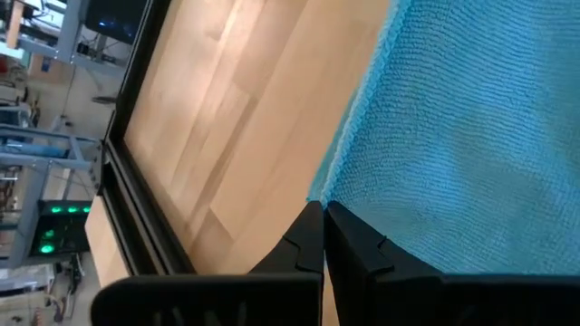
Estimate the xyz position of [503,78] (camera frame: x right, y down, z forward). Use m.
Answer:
(0.091, -0.038, 0.125)

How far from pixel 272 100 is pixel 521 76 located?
157mm

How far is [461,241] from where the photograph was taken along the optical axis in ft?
0.421

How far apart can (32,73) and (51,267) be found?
2483mm

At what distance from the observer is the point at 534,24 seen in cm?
12.2

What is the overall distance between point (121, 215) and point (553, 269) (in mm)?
397

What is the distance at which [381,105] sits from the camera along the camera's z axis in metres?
0.120

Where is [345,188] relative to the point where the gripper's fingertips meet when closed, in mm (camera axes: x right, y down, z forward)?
(11, -10, 8)

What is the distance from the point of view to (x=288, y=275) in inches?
1.40

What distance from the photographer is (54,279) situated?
10.557ft

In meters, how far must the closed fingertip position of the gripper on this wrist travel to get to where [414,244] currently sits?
0.052

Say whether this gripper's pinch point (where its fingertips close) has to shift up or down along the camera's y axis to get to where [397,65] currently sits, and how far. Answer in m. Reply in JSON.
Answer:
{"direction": "up", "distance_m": 0.060}

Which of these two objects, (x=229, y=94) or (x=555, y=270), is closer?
(x=555, y=270)

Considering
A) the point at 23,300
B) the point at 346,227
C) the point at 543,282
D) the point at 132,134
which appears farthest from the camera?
the point at 23,300

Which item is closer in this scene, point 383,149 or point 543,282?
point 543,282

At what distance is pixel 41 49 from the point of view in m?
2.425

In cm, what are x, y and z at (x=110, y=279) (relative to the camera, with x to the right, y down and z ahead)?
(-24.0, 14.9, 38.1)

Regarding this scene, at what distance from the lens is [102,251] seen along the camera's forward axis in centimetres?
41.3

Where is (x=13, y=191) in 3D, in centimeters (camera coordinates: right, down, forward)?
(-260.6, 23.6, 270.7)

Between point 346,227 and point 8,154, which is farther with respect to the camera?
point 8,154

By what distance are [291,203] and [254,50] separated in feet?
0.453

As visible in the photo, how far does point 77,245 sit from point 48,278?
720mm

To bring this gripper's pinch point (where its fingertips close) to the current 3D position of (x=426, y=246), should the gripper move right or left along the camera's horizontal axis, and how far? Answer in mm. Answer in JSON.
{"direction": "right", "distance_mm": 50}

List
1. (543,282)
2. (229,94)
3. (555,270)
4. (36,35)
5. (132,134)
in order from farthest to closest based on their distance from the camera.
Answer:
(36,35)
(132,134)
(229,94)
(555,270)
(543,282)

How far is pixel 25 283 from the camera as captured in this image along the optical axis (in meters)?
3.081

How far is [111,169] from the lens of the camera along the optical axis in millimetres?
404

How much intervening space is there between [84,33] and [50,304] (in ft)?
9.508
